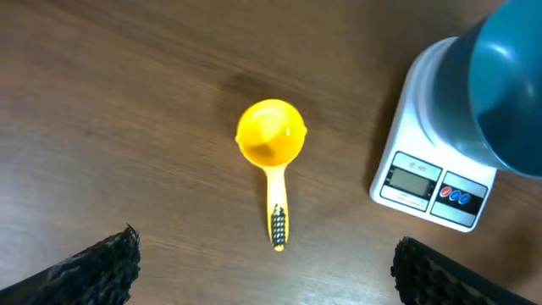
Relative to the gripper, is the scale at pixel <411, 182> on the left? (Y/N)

N

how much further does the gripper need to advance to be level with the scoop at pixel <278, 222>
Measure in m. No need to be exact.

0.15m or so.

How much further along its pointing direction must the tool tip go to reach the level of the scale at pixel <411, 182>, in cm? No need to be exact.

Something like 20cm.

